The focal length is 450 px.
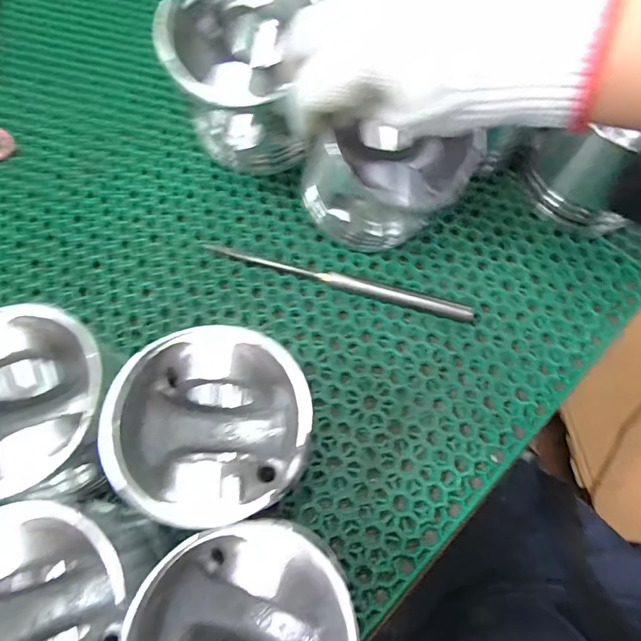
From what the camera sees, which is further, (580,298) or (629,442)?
(629,442)

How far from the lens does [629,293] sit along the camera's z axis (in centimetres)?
30.1

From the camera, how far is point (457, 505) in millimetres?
253

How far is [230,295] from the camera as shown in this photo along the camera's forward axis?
30.2cm

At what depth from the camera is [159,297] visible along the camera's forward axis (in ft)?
0.99

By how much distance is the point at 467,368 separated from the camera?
0.28 meters

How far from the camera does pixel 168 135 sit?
1.161 ft

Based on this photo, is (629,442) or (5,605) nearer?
(5,605)

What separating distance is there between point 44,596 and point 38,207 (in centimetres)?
25.6

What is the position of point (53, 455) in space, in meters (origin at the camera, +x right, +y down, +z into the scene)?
(-0.122, 0.062, 0.204)

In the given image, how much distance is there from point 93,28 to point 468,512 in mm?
487

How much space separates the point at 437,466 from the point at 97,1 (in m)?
0.49

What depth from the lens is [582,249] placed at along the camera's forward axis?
31.2 cm

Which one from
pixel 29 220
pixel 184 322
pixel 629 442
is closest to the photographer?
pixel 184 322

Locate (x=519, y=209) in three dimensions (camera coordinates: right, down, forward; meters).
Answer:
(0.145, -0.080, 0.325)

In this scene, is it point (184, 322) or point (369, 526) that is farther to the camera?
point (184, 322)

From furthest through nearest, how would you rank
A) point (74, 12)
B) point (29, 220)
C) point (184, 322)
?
1. point (74, 12)
2. point (29, 220)
3. point (184, 322)

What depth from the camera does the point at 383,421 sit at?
27.0 centimetres

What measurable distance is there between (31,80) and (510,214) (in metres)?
0.40

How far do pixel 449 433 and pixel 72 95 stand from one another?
1.277 ft

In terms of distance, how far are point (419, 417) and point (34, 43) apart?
0.44 metres

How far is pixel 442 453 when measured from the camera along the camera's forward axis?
0.860ft

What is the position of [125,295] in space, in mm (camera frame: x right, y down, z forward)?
(-130, -16, 302)
